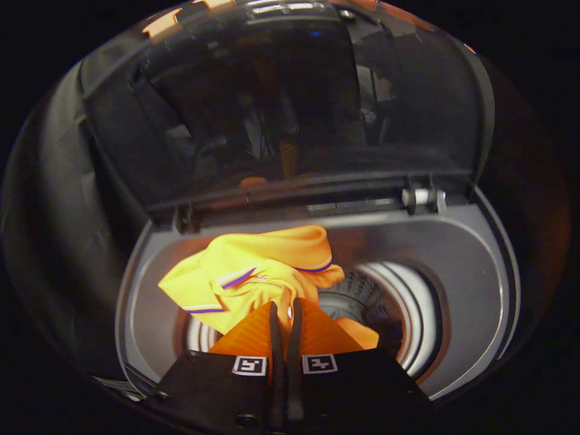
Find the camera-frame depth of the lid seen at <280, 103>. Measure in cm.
About 11.6 cm.
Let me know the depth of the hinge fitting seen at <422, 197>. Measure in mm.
About 136 mm.
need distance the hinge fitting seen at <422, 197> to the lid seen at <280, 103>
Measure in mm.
About 136 mm.
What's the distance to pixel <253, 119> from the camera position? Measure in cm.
About 12.7 cm.
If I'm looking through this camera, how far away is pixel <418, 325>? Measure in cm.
About 13.8 cm.
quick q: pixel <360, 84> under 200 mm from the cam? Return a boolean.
True
